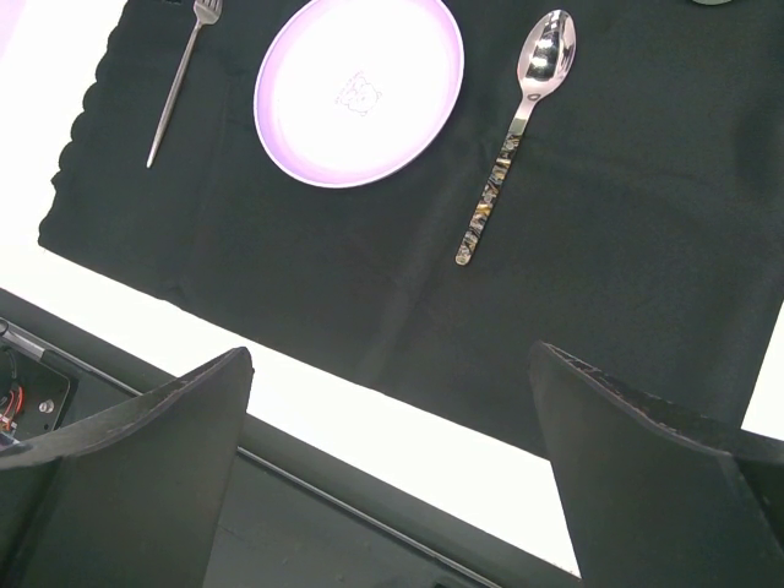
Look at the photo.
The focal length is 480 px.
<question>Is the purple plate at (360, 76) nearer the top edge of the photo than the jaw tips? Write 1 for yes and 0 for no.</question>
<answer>1.</answer>
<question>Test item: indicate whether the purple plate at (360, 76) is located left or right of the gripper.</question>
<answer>Left.</answer>
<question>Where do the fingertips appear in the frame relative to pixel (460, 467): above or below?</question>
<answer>Above.</answer>
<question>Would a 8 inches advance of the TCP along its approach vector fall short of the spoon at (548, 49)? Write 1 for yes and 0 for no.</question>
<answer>1</answer>
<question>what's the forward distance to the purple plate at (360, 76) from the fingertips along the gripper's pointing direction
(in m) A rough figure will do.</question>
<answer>Around 0.36 meters.</answer>
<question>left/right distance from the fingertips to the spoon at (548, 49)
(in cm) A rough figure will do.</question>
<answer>Right 12 centimeters.</answer>
